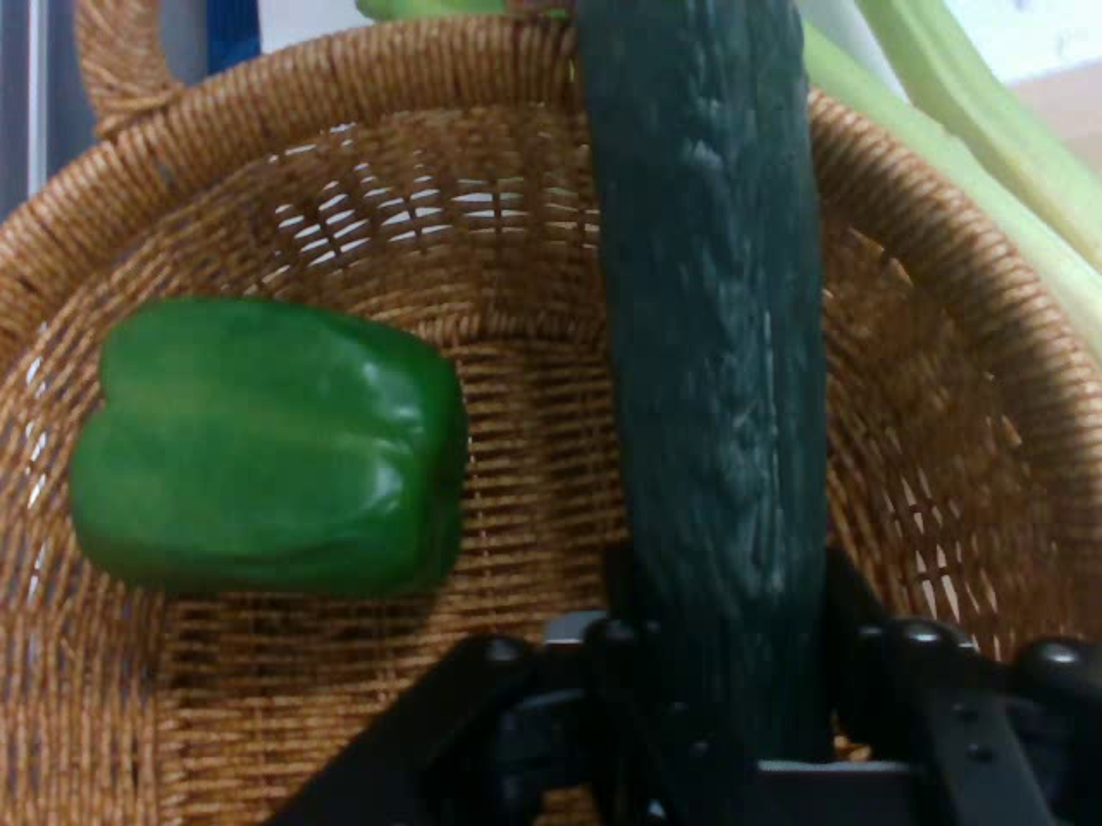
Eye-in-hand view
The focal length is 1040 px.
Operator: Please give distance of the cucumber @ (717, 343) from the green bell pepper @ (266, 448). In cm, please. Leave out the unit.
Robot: 11.0
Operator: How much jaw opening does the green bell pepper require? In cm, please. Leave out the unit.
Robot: 8.4
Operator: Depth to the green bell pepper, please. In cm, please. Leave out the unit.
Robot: 21.7
